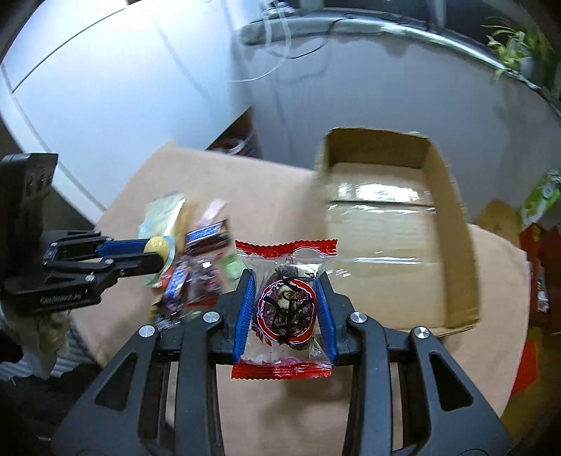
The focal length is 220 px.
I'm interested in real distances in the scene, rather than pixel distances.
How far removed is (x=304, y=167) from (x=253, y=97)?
0.363 metres

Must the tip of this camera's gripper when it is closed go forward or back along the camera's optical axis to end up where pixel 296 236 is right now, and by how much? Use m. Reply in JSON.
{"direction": "forward", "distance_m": 0.139}

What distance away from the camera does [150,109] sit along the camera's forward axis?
0.396 m

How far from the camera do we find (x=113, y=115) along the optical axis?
1.037 ft

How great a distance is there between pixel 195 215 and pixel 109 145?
0.294 meters

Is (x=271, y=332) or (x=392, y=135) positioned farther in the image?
(x=392, y=135)

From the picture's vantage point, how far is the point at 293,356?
0.319 feet

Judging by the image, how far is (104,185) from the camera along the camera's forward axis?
0.359m

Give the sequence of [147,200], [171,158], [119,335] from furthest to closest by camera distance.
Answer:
[171,158] → [147,200] → [119,335]

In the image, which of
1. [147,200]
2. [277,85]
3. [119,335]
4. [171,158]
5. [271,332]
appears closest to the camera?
[271,332]

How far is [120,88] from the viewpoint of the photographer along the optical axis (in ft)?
0.986

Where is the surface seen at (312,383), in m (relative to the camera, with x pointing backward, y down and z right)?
(-0.173, 0.164, 0.031)

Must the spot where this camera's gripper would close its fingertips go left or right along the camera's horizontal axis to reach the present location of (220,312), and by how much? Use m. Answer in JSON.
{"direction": "left", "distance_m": 0.027}

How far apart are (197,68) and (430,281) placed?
0.691m

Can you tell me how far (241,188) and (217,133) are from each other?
1.395 ft

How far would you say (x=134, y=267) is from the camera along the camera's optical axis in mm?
125

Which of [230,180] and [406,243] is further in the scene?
[230,180]

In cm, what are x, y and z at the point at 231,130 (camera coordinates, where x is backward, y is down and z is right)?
(-82.8, -38.1, -20.8)

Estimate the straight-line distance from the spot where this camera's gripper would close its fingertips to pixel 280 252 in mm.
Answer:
26

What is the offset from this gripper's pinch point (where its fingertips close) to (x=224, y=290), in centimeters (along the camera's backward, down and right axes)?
(-11.4, 4.6, -7.0)

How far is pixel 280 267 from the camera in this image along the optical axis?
4.24 inches

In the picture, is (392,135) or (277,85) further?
(277,85)

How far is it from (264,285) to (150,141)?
512 millimetres

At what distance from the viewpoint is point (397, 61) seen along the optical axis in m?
0.373

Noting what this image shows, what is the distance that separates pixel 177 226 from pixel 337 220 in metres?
0.215

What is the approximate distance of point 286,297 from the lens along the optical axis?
9.8 centimetres

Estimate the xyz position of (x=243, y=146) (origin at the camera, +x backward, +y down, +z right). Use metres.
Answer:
(-0.805, -0.297, -0.151)
